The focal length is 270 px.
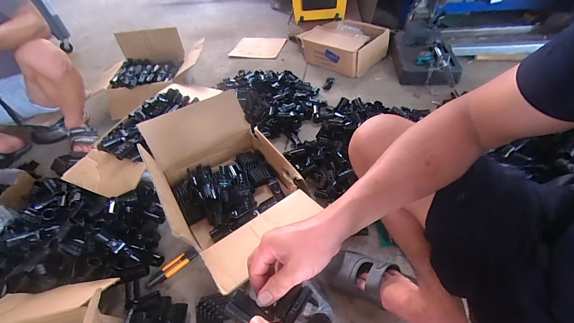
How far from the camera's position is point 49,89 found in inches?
41.10

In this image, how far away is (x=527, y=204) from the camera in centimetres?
39.5

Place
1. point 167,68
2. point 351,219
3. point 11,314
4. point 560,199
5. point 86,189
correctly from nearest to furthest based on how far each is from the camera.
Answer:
point 351,219 → point 560,199 → point 11,314 → point 86,189 → point 167,68

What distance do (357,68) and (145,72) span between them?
1032 mm

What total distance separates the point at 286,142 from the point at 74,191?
72.0 cm

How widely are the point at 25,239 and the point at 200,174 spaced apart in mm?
498

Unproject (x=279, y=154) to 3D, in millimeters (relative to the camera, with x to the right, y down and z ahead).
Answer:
(-23, -22, 824)

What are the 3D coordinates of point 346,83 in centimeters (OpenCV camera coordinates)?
(28.3, -36.8, 128.3)

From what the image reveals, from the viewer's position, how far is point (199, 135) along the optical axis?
2.789ft

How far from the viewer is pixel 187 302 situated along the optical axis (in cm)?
69.3

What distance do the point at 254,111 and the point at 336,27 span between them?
0.67 metres

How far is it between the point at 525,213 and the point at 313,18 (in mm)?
1647

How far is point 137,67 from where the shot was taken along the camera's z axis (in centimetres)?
140.1

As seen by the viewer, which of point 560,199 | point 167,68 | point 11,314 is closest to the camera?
point 560,199

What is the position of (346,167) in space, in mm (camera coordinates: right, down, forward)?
(182, 19, 827)

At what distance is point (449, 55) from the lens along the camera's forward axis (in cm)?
114.8

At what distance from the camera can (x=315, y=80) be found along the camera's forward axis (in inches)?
51.18

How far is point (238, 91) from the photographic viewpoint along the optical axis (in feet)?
3.81

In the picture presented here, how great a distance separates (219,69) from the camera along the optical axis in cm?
160.6

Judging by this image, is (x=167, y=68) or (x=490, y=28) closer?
(x=167, y=68)

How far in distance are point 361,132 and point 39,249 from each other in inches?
35.12

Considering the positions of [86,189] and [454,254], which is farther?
[86,189]

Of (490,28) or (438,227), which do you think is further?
(490,28)
